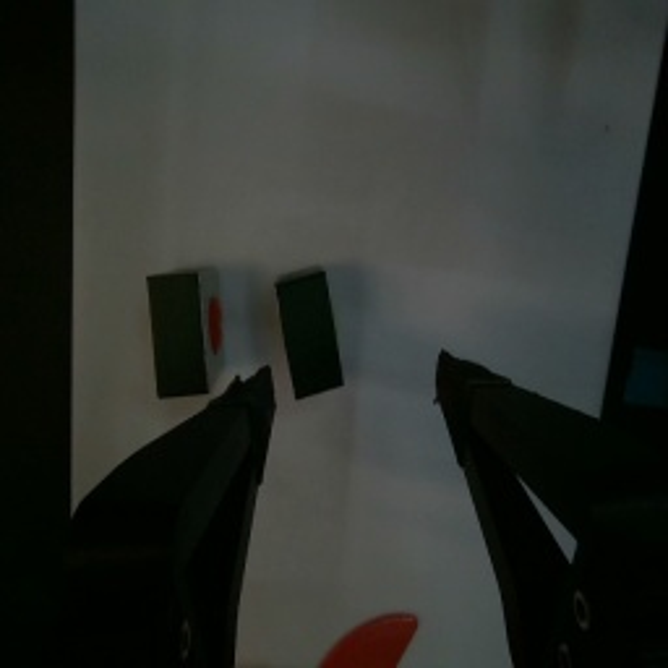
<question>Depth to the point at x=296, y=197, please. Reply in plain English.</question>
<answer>Somewhere near 19.4 centimetres.</answer>
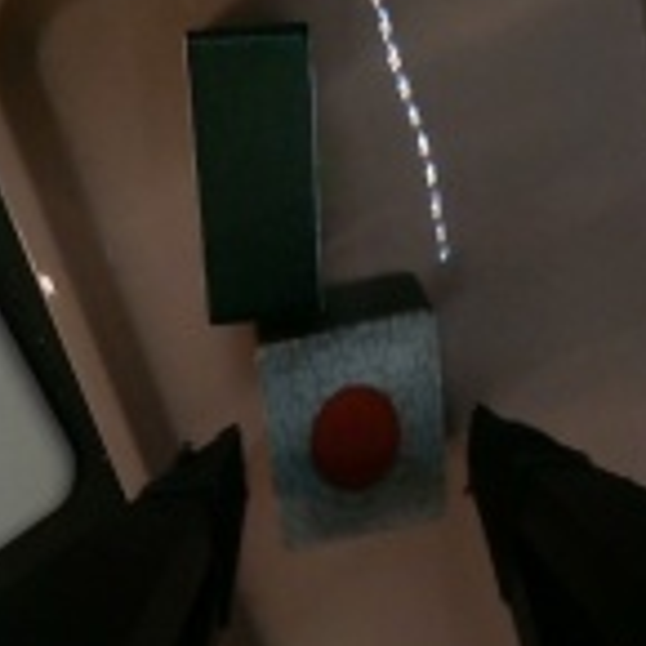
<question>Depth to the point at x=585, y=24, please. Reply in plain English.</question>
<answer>Somewhere near 15.1 centimetres.</answer>
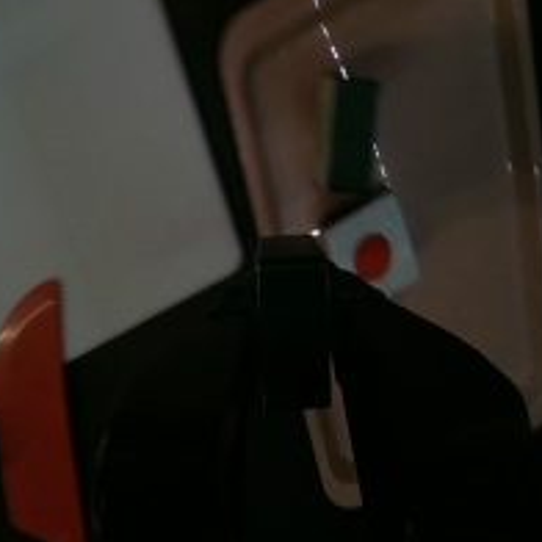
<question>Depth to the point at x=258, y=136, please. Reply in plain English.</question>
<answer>Somewhere near 21.0 centimetres.</answer>
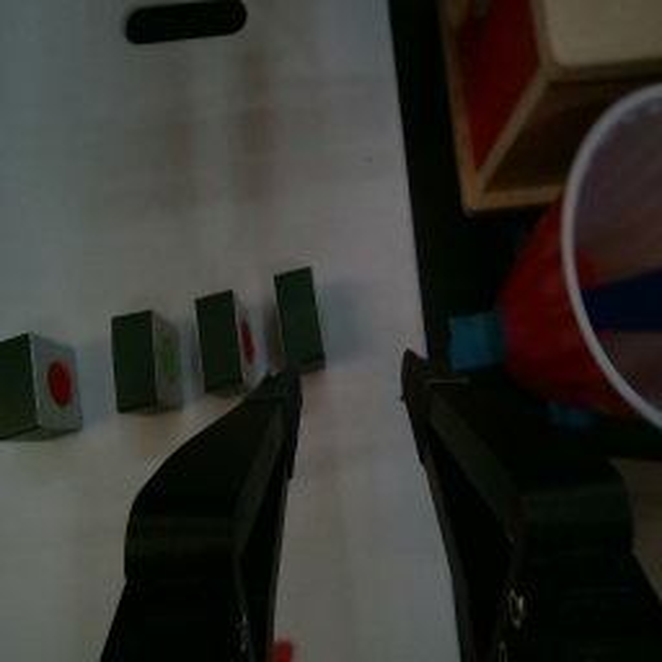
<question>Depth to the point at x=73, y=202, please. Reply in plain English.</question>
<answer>Somewhere near 25.2 centimetres.</answer>
